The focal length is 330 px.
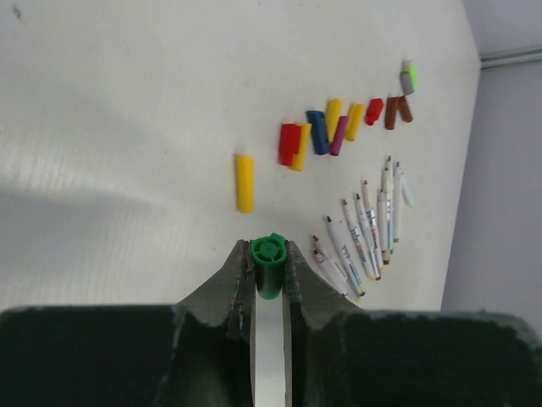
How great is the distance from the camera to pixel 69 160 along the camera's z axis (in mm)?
161

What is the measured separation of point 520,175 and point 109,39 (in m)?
0.828

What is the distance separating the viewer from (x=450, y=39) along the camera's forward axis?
58.3 cm

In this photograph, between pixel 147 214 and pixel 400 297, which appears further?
pixel 400 297

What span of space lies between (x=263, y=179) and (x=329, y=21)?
0.549 feet

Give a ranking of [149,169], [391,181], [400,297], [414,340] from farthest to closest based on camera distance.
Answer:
[400,297], [391,181], [149,169], [414,340]

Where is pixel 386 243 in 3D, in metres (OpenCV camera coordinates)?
(0.151, 0.048, 0.436)

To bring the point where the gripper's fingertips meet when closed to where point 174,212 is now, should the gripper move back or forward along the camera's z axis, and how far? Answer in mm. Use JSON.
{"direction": "forward", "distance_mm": 58}

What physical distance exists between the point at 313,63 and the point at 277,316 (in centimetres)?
22.9

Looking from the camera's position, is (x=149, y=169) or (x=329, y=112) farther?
(x=329, y=112)

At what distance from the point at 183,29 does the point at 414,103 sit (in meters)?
0.393

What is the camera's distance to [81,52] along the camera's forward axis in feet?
0.524

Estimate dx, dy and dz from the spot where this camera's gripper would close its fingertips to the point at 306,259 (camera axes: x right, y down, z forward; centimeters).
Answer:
(3.4, 3.1, 16.7)

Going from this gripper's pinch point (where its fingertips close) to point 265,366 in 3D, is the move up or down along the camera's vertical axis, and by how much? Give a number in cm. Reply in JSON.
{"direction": "down", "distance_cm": 12.2}

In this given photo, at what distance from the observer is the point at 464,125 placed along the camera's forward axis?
0.716m

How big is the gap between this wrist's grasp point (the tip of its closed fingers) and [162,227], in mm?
86

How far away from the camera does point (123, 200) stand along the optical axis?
0.599 feet

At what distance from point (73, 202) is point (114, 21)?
0.095m

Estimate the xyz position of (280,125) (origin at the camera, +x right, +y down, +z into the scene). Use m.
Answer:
(0.008, -0.066, 0.273)

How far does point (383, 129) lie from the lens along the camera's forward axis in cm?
41.5

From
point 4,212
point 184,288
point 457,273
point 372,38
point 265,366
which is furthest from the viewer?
point 457,273

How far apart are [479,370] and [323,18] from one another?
33.0 centimetres

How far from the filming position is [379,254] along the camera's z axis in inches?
16.73

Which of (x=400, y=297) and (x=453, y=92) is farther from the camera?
(x=453, y=92)

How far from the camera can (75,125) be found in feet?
0.530

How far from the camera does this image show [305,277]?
0.319 ft

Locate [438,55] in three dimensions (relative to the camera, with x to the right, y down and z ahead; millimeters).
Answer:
(275, -250, 542)
